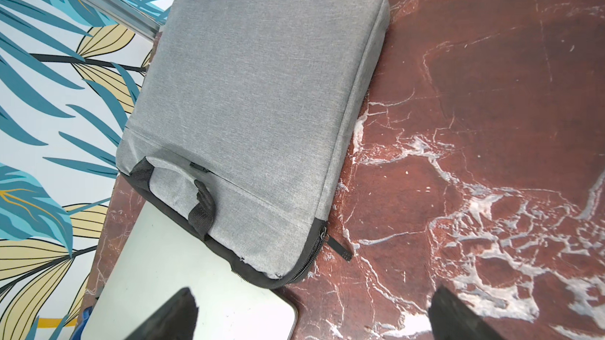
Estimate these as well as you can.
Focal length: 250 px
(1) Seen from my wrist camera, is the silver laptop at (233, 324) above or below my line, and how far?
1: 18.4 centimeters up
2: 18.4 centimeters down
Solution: 2
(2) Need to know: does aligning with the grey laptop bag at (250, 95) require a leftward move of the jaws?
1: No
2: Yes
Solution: 2
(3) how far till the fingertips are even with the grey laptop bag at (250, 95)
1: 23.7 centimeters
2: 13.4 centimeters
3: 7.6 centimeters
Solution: 1
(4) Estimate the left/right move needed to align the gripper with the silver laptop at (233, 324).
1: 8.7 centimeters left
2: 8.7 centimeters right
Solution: 1
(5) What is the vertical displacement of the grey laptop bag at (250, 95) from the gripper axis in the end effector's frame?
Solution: 2.0 centimeters up
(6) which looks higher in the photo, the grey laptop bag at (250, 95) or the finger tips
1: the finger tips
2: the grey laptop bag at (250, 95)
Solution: 2
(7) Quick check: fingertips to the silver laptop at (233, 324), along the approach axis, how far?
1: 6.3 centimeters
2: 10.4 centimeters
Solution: 2
